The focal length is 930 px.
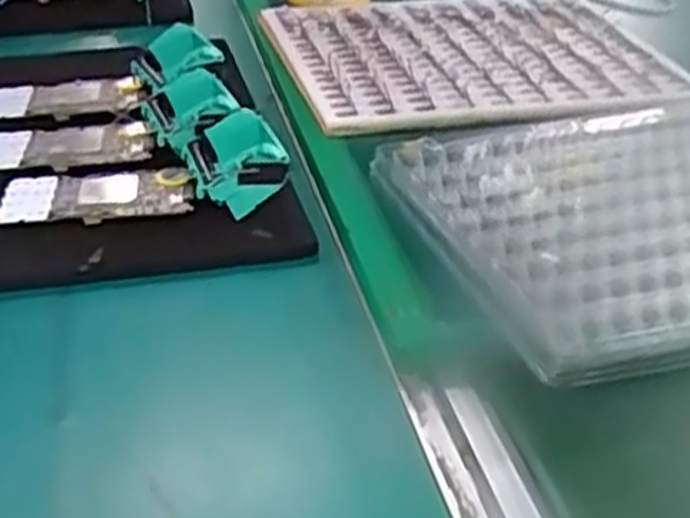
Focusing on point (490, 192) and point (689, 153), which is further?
point (689, 153)

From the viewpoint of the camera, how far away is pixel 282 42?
0.888 metres

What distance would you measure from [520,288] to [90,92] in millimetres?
421

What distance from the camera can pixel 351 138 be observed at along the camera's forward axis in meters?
0.721

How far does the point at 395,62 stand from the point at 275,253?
0.288 metres

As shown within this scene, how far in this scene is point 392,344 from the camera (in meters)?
0.529

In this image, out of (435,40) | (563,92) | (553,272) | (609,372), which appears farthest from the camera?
(435,40)

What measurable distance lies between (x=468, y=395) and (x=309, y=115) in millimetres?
327

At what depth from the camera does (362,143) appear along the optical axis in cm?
71.6

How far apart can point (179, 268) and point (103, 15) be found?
53.3 cm

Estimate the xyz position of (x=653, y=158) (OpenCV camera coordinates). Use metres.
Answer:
(0.213, -0.071, 0.697)

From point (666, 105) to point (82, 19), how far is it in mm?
612

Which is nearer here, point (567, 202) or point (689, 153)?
point (567, 202)

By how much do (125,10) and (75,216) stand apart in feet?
1.617

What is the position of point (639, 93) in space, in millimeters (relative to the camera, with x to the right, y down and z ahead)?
(234, -134, 801)

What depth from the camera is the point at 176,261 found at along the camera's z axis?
1.960 feet

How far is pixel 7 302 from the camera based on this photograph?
0.570 m

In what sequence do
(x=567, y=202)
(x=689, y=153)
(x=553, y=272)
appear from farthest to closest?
1. (x=689, y=153)
2. (x=567, y=202)
3. (x=553, y=272)

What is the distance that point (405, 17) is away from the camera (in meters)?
0.944

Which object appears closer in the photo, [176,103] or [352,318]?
[352,318]

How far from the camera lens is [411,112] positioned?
2.483 feet

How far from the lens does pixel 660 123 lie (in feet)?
2.425

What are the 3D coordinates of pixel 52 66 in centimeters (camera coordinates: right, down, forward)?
(-28.2, -18.7, 87.4)
